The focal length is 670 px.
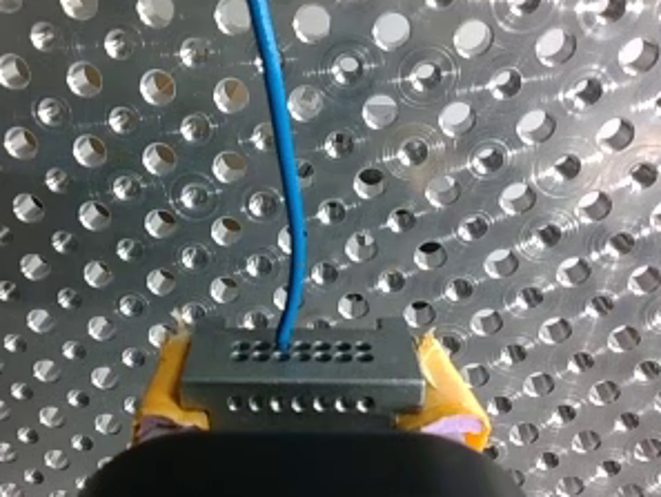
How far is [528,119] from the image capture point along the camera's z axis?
0.584 feet

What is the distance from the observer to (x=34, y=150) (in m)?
0.190

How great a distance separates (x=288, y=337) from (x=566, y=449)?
0.141m

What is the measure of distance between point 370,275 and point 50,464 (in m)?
0.143

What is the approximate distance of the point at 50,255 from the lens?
0.203 m

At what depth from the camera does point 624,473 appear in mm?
227

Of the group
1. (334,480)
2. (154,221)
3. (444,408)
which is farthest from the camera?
(154,221)

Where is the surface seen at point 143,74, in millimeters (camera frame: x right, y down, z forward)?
(-50, -46, 178)

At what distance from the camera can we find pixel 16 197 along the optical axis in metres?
0.196

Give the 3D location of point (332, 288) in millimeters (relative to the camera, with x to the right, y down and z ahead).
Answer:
(1, 12, 203)

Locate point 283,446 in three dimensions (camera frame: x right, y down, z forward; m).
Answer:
(-0.006, 0.024, 0.081)

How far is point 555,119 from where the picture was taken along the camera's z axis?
6.99 inches

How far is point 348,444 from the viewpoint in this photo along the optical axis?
82 millimetres

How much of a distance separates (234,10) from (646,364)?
0.158 m

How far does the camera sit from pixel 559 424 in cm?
22.0

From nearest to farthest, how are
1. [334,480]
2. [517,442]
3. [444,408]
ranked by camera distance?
[334,480] < [444,408] < [517,442]

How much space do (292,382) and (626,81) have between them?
4.65 inches

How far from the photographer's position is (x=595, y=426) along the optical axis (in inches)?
8.64

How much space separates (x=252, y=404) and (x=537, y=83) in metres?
0.111

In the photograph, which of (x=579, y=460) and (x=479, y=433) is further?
(x=579, y=460)

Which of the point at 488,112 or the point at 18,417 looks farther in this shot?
the point at 18,417

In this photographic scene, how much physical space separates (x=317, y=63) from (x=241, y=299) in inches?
2.97

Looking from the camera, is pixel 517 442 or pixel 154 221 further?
pixel 517 442
